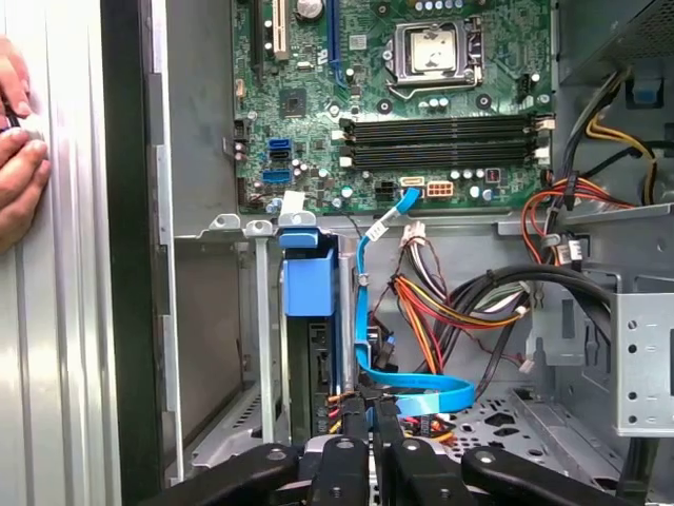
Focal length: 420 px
How far does the camera sit from the spot at (115, 336)? Tell me briefly.
It's 0.186 m away.
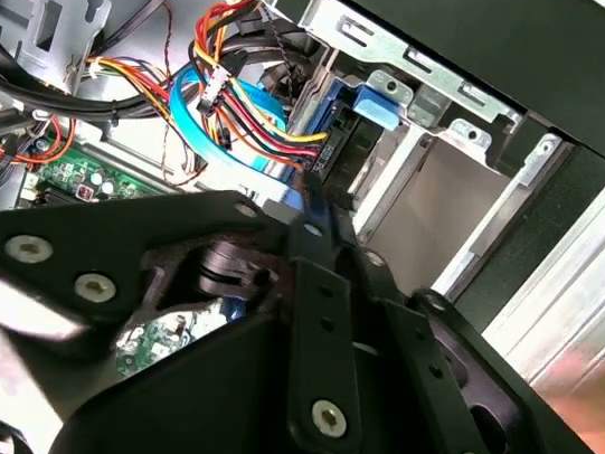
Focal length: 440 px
How far does the camera sit from the spot at (72, 291)? Tell me briefly.
It's 0.066 m away.
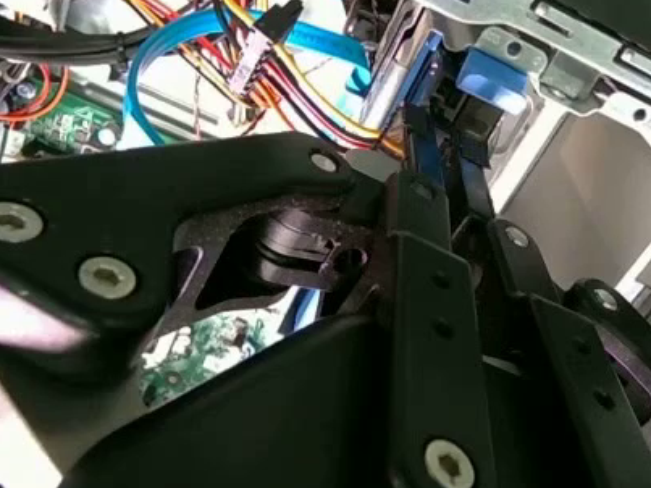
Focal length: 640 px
How far does the camera sit from the spot at (485, 315)? Tell me briefly.
It's 0.111 m away.
